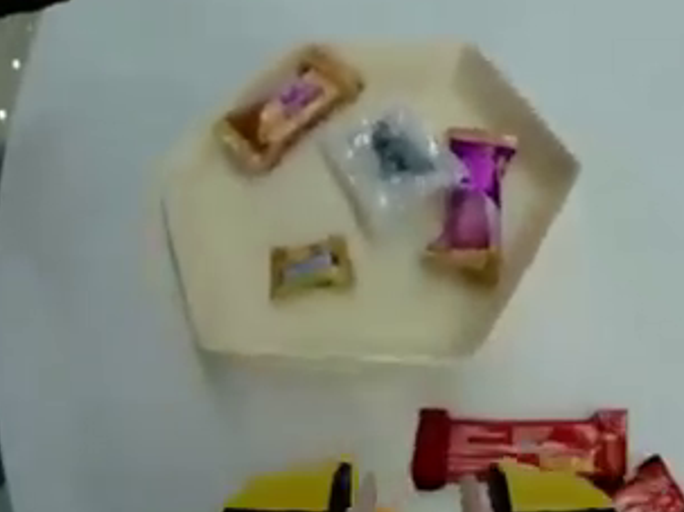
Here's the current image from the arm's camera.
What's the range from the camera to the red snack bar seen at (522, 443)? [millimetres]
The red snack bar seen at (522, 443) is at a depth of 179 millimetres.
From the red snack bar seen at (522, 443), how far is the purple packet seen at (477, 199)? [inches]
The real-world distance between the red snack bar seen at (522, 443) and the purple packet seen at (477, 199) is approximately 4.6 inches.
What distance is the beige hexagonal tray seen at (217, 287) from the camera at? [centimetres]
The beige hexagonal tray seen at (217, 287) is at a depth of 24.6 centimetres.
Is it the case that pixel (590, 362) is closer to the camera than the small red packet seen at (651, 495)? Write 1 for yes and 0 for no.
0
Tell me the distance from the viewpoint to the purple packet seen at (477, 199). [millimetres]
The distance from the camera to the purple packet seen at (477, 199) is 224 millimetres.
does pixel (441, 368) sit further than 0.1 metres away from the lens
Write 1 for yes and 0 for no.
1
